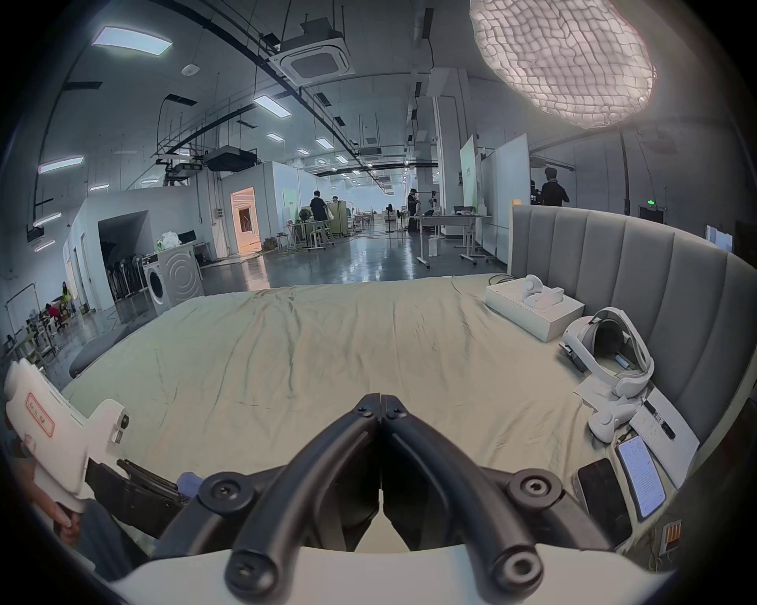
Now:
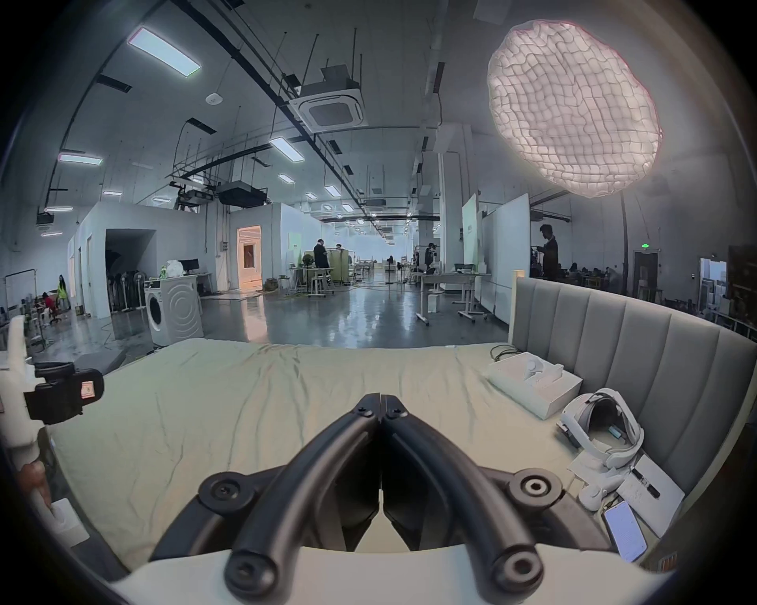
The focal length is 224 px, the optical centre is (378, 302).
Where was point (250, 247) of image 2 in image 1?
[245, 211]
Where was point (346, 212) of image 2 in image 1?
[341, 164]
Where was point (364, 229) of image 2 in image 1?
[360, 181]
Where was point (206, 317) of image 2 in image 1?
[207, 283]
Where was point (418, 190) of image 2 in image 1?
[415, 137]
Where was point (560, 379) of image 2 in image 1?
[560, 303]
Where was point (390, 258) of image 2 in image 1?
[389, 206]
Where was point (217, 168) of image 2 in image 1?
[203, 137]
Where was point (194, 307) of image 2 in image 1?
[194, 273]
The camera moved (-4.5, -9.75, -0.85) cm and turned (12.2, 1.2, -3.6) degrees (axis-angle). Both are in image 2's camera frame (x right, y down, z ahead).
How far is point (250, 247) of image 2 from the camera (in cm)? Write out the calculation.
Match in image 1: (245, 211)
Lens distortion: too large to triangulate
Estimated depth ≈ 705.5 cm
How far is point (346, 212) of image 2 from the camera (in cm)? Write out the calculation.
Match in image 1: (341, 164)
Lens distortion: too large to triangulate
Estimated depth ≈ 739.5 cm
